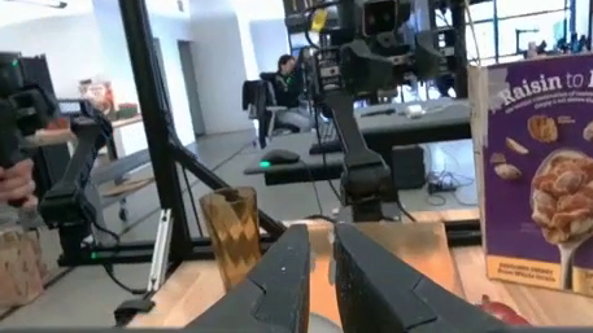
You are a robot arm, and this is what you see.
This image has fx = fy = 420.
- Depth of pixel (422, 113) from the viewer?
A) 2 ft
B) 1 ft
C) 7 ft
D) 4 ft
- D)
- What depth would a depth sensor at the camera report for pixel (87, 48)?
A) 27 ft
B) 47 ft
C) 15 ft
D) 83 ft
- C)
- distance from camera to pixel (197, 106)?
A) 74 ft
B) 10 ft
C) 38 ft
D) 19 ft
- D)
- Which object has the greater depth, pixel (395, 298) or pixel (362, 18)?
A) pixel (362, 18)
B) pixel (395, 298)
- A)
